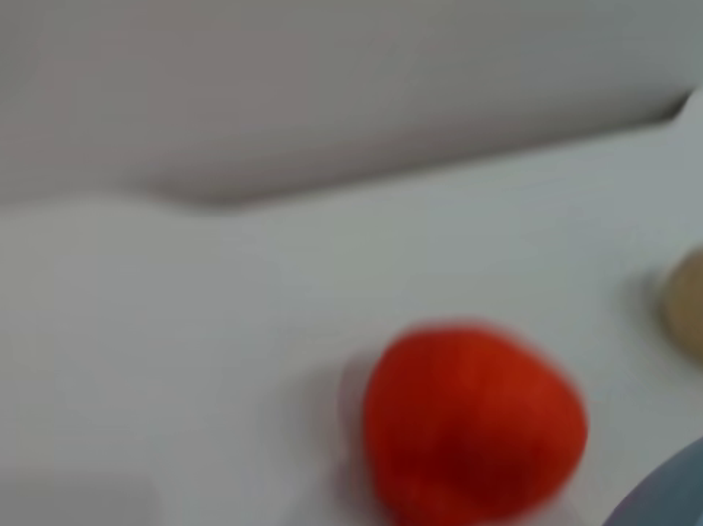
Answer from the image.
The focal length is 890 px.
Tell me the distance from the viewpoint to the spot at pixel (401, 201). In cm, please.
Answer: 44.9
Give me the range from the camera to the spot at pixel (83, 241). In cm, please.
Answer: 37.9
From the spot at pixel (541, 67), how far is the spot at pixel (502, 195), in cm?
Answer: 7.2
i need the depth for the spot at pixel (541, 67)
In cm, please.
Answer: 47.9
What is the depth value of the spot at pixel (623, 347), in cm?
Answer: 42.6
Check if the spot at pixel (318, 108) is closer to camera than the spot at pixel (102, 274). True or false?
Answer: False.
Please report the distance between the lens and the spot at pixel (502, 195). In cm, please.
Answer: 47.2
